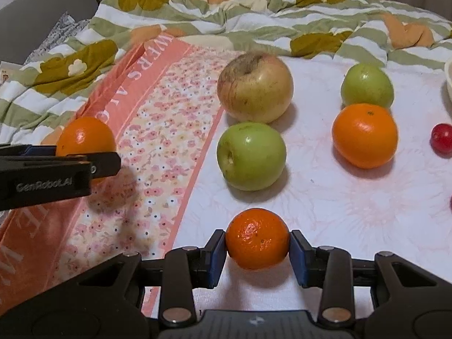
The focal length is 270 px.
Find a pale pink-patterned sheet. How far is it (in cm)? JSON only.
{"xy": [361, 210], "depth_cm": 20.0}
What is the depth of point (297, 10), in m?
0.886
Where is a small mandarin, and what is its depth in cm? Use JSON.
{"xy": [257, 239], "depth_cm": 12.9}
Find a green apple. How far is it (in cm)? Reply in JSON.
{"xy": [251, 156], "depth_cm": 19.1}
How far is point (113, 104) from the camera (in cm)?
31.5
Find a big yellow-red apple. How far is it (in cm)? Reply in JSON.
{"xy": [256, 87], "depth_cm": 22.2}
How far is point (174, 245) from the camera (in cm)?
19.7
